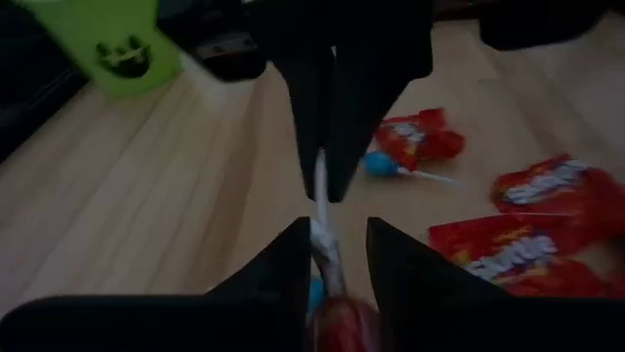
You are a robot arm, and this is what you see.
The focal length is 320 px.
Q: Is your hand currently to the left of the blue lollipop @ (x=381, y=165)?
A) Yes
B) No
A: A
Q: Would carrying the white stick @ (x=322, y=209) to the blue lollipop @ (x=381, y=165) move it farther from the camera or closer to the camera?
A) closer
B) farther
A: B
